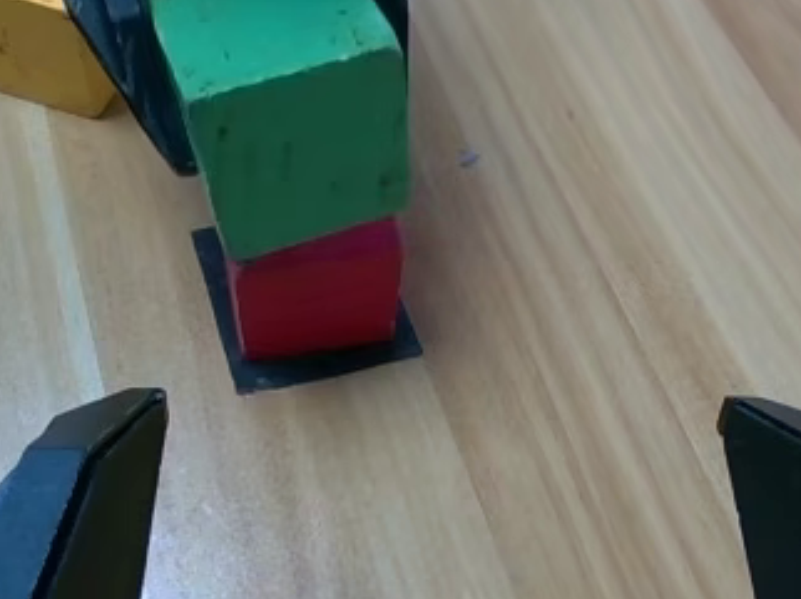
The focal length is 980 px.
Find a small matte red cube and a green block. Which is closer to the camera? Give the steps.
Small matte red cube: pixel (322, 294), depth: about 23.1 cm
Green block: pixel (284, 55), depth: about 17.3 cm
Comparison: 17.3 < 23.1
Answer: green block
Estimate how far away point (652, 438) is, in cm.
24.7
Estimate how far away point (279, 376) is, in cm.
25.0
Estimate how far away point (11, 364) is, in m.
0.25
